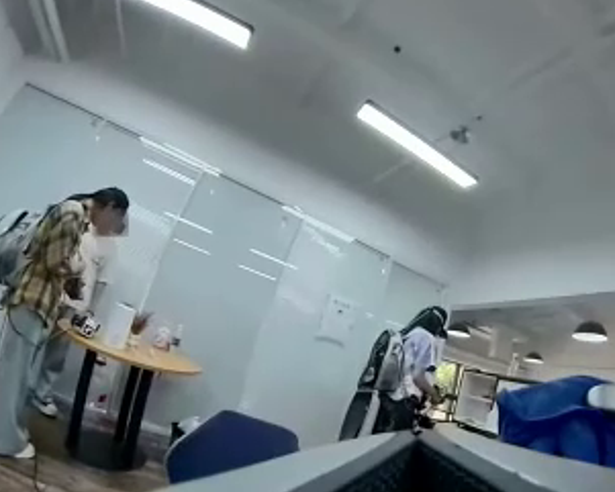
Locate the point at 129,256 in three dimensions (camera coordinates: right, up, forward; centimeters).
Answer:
(-156.3, -6.2, 273.1)

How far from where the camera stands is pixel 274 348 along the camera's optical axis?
294.1 centimetres

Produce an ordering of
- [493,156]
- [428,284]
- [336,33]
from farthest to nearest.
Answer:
[428,284] → [493,156] → [336,33]

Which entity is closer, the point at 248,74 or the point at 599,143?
the point at 599,143

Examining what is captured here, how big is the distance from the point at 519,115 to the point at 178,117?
11.247 ft

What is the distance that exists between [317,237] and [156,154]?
1.784 meters

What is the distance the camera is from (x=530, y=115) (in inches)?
96.83

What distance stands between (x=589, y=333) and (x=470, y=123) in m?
3.347

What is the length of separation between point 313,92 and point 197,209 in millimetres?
1758

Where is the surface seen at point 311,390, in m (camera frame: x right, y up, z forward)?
(-0.018, -1.440, 2.939)

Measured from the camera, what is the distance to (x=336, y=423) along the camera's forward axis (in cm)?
292.2

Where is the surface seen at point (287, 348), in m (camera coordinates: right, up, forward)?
(-0.227, -0.979, 2.969)

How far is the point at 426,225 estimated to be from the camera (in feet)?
12.597

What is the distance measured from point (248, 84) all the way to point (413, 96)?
1.801 metres

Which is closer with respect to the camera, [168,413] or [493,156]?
[168,413]

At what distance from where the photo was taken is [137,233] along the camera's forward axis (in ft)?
9.173

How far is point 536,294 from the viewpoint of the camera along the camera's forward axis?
8.264 feet

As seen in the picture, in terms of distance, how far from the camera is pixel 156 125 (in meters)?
3.049

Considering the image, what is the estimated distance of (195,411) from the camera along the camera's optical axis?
2.592 metres

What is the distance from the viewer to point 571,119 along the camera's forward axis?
2.222 m

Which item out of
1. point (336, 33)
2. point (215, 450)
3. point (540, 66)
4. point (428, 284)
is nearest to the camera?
point (215, 450)

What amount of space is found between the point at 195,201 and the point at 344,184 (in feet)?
5.219

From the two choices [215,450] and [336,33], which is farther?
[336,33]
